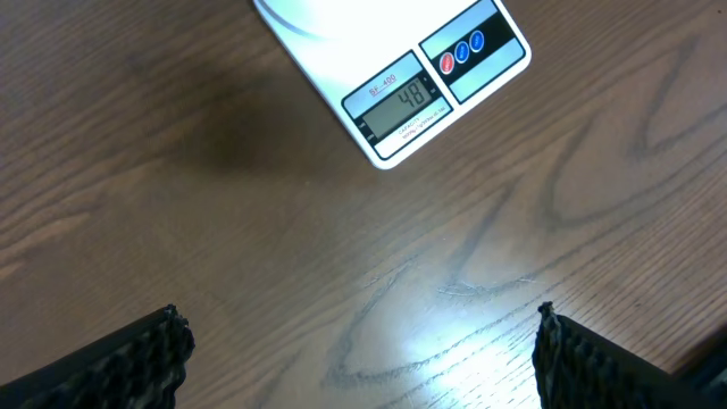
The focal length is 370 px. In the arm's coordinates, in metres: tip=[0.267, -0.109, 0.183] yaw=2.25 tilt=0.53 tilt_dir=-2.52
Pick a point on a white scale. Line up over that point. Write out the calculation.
White scale: at (404, 60)
Where the gripper would land: (355, 267)
Error right in the picture ≈ 0.034 m
Error up in the picture ≈ 0.154 m
Picture right, in the arm's axes = (cos(yaw), sin(yaw)) = (cos(2.25), sin(2.25)) = (-0.628, 0.778)
Picture up, in the arm's axes = (-sin(yaw), cos(yaw)) = (-0.778, -0.628)
Move = error right · picture right + error up · picture up = 0.034 · (-0.628, 0.778) + 0.154 · (-0.778, -0.628) = (-0.141, -0.070) m
New position = tip + move = (0.267, -0.109) + (-0.141, -0.070) = (0.126, -0.179) m
Length of the move = √((-0.141)² + (-0.070)²) = 0.157 m
Lined up already (within 0.02 m)? 0.157 ≥ 0.02, so no
